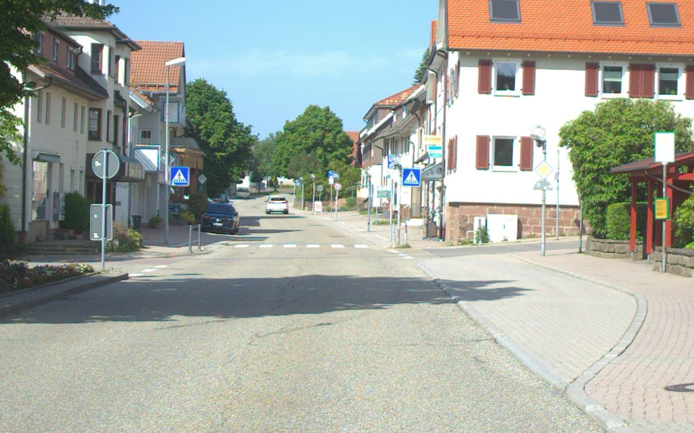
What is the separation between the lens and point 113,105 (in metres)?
71.1

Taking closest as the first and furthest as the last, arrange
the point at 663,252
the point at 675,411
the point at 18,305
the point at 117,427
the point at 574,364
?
1. the point at 117,427
2. the point at 675,411
3. the point at 574,364
4. the point at 18,305
5. the point at 663,252

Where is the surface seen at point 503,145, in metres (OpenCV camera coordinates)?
(5.93, -2.66, 63.91)

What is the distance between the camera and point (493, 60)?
63926 mm

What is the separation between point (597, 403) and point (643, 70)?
51647 mm

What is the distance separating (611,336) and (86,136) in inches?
1822

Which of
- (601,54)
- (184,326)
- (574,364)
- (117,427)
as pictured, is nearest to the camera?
(117,427)

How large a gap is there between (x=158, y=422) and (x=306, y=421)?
1.09 m

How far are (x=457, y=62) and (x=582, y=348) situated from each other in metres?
59.9

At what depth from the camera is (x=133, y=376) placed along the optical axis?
15913mm

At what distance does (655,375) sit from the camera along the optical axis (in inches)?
626

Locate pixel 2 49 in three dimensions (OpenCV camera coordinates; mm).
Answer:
(-4433, -2127, 21734)

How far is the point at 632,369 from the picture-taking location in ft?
54.5

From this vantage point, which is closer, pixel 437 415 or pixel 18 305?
pixel 437 415

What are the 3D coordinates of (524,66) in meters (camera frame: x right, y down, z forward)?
(6.70, -5.65, 64.07)

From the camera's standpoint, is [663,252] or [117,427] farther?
[663,252]

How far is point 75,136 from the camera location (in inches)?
2482

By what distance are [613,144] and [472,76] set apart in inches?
802

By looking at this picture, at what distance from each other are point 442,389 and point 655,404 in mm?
2121

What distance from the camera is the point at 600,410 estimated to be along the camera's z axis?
42.9ft

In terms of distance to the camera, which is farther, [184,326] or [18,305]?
[18,305]

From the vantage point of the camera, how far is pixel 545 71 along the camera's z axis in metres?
63.8

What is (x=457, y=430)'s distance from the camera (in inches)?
472
